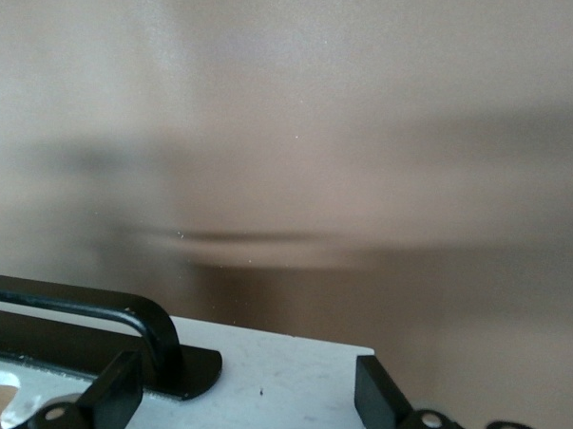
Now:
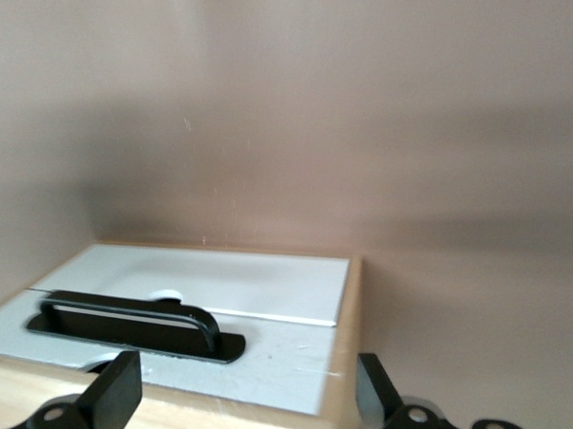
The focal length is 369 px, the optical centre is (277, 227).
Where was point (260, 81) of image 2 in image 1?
[265, 186]
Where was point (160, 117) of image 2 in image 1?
[148, 217]
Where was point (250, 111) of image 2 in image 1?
[252, 218]
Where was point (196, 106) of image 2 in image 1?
[189, 209]
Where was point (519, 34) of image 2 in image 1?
out of view
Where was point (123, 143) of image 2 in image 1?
[107, 242]
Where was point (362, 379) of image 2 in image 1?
on the gripper
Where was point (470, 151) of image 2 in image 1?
[532, 281]
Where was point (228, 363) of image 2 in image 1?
moved
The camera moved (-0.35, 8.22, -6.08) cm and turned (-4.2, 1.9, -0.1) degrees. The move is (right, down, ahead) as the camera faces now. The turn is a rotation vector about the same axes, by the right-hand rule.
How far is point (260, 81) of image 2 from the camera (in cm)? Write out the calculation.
Same point in image 1: (265, 186)
Lens distortion: small
Corrected for the turn = (265, 186) rotated by (4.2, -1.9, 0.1) degrees = (253, 158)
Parallax in y = 158 − 81 = 77 px
Pixels from centre = 158 − 227 = -69 px
Depth = (focal length × move down − pixels from centre × move ahead) ÷ parallax = (369 × 8.22 − (-69) × (-6.08)) ÷ 77 = (3033.18 − 419.52) ÷ 77 = 2613.66 ÷ 77 = 33.9 cm
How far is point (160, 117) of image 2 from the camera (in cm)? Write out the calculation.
Same point in image 1: (148, 217)
Lens distortion: small
Corrected for the turn = (148, 217) rotated by (4.2, -1.9, 0.1) degrees = (133, 189)
Parallax in y = 189 − 117 = 72 px
Pixels from centre = 189 − 227 = -38 px
Depth = (focal length × move down − pixels from centre × move ahead) ÷ parallax = (369 × 8.22 − (-38) × (-6.08)) ÷ 72 = (3033.18 − 231.04) ÷ 72 = 2802.14 ÷ 72 = 38.9 cm
